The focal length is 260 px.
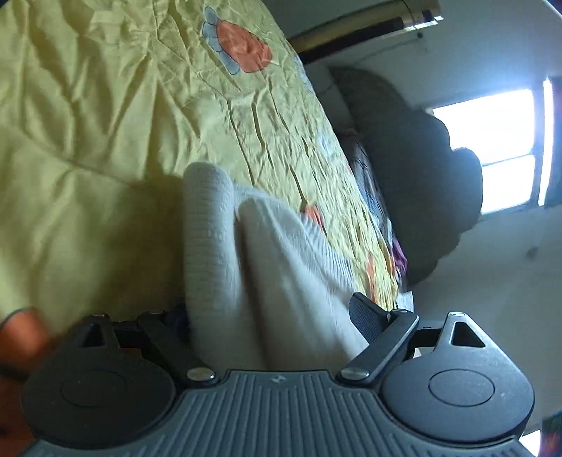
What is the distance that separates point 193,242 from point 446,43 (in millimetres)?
1600

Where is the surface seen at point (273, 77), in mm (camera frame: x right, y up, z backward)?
(-8, 241, -360)

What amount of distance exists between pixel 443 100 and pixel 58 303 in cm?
171.2

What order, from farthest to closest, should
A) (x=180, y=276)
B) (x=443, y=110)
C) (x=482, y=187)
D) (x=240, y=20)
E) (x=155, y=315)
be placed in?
1. (x=482, y=187)
2. (x=443, y=110)
3. (x=240, y=20)
4. (x=180, y=276)
5. (x=155, y=315)

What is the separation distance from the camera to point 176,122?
0.162 meters

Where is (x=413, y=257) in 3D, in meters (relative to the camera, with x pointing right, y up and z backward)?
(1.207, -0.217, -2.120)

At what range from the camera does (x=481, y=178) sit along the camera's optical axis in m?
1.417

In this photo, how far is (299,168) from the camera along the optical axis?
367 millimetres

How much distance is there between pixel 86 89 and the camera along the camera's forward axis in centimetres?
10.0

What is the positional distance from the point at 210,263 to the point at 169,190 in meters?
0.066

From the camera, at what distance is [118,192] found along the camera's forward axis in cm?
11.8

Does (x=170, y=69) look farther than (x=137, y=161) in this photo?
Yes

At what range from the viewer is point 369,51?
3.445 feet

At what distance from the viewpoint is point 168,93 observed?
16.0 centimetres

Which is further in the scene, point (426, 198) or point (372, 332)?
point (426, 198)

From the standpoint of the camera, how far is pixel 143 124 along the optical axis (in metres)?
0.138

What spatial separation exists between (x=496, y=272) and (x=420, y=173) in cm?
152.3

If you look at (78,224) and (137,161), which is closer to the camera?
(78,224)

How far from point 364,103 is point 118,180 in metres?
1.452

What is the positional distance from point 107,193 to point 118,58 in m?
0.095

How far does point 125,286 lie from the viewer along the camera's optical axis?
11.2 centimetres

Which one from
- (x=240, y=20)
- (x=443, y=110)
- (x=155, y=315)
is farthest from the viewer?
(x=443, y=110)

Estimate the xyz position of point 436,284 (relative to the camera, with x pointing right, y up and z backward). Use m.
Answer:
(1.610, -0.524, -2.302)
